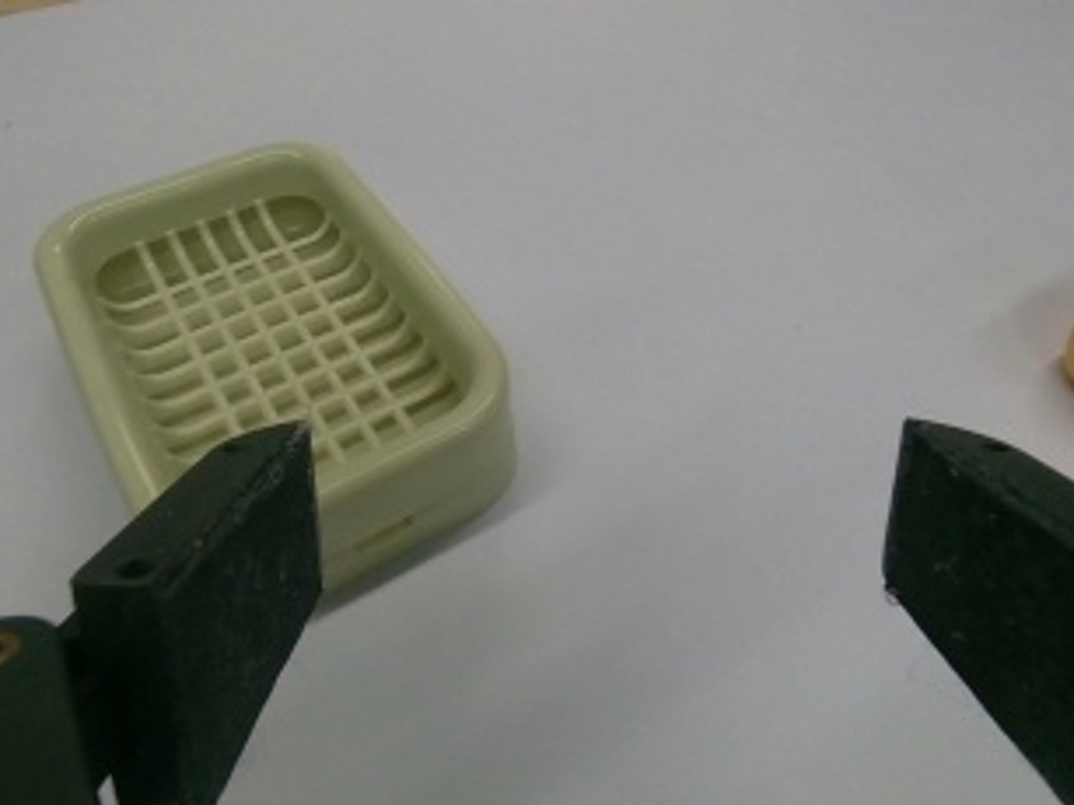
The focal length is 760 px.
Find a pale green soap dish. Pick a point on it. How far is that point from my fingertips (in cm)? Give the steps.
Where the fingertips would meet: pixel (589, 470), depth ≈ 11.4 cm
Pale green soap dish: pixel (253, 306), depth ≈ 20.2 cm
Forward = object depth - fingertip depth = 20.2 - 11.4 = 8.8 cm
Right of the fingertips ≈ -8.2 cm
Down from the fingertips ≈ -3.8 cm
Total distance = √(forward² + right² + down²) = √(8.8² + (-8.2)² + (-3.8)²) = 12.6 cm
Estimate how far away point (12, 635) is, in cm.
6.5
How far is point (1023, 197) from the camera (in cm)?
26.6
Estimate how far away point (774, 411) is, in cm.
20.6
